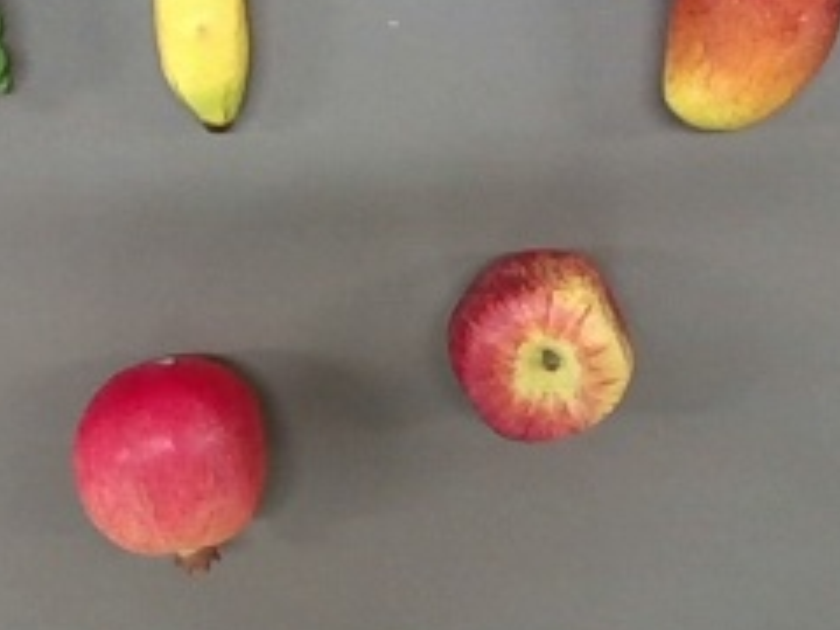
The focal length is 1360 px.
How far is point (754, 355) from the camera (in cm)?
56.0
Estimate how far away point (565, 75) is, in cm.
53.8
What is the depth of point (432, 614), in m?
0.596
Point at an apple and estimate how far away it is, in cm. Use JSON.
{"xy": [540, 341], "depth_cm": 49.8}
